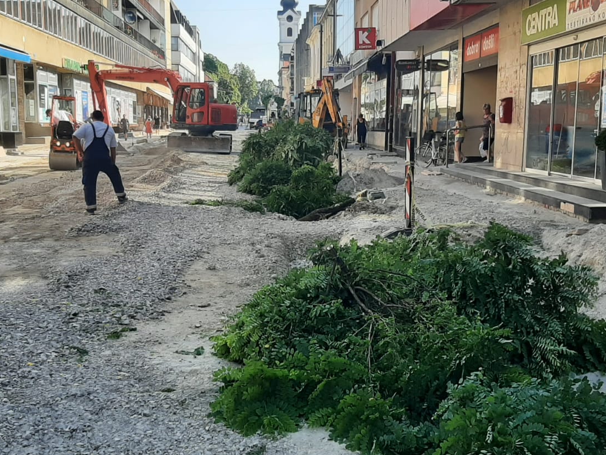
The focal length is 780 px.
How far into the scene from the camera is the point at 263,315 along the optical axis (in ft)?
18.6

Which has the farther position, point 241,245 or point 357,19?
point 357,19

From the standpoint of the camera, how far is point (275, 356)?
17.0 feet

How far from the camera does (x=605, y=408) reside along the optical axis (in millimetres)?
4120

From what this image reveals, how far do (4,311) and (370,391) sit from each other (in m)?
3.72

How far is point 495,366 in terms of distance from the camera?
481cm

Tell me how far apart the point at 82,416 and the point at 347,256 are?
258 cm

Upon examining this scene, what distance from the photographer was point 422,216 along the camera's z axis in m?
12.1

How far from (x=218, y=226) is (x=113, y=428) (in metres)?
8.03

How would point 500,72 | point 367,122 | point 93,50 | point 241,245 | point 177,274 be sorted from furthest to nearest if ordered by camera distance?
point 93,50 → point 367,122 → point 500,72 → point 241,245 → point 177,274

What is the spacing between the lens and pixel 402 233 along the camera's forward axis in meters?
9.75

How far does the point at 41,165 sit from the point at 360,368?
79.1ft

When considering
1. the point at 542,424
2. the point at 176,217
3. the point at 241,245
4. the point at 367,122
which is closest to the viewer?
the point at 542,424

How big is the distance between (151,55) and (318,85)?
3679 centimetres

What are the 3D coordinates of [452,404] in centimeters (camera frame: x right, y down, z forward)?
(81, 96, 418)

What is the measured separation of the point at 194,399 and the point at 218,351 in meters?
0.89

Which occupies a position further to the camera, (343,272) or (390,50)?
(390,50)

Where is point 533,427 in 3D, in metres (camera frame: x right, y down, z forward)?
(1.11, 0.95, 3.70)

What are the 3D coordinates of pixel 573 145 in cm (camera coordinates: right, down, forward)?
(506, -153, 1466)

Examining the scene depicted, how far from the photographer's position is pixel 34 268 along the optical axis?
884cm

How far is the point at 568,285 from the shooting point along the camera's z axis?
5539 mm

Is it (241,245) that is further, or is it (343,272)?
(241,245)

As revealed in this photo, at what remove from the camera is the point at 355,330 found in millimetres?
5350
